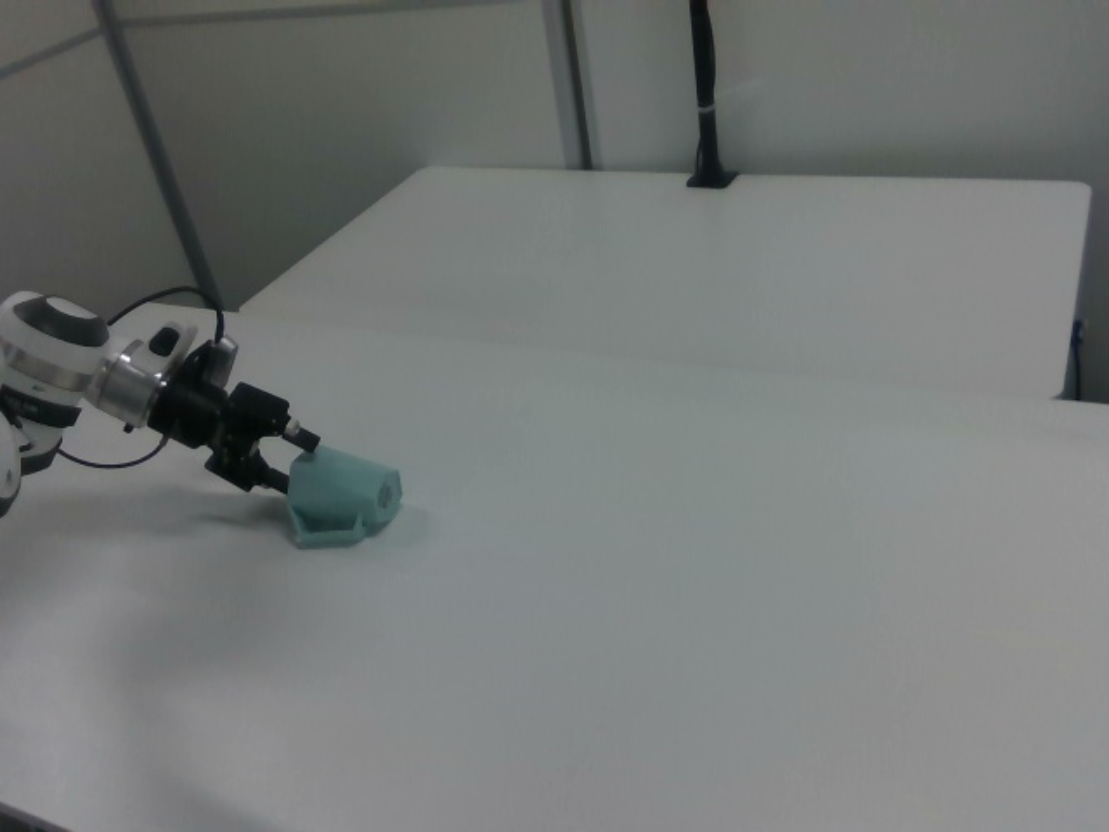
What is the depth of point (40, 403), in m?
1.03
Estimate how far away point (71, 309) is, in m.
1.06
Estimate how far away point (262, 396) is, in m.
1.14
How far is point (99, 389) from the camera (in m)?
1.12
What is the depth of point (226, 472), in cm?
121.2
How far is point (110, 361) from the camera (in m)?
1.11
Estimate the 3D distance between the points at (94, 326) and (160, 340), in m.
0.08
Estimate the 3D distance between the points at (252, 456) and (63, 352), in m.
0.25
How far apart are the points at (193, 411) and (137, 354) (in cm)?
8.3
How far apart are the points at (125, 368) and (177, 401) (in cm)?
6.3
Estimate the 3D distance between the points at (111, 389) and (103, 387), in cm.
1.3
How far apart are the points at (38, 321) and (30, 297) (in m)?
0.12
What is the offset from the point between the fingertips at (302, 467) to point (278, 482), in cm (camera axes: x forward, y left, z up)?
2.5, 3.4, -1.9
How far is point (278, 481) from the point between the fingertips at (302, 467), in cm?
4.7
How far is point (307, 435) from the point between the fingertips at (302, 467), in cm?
5.6
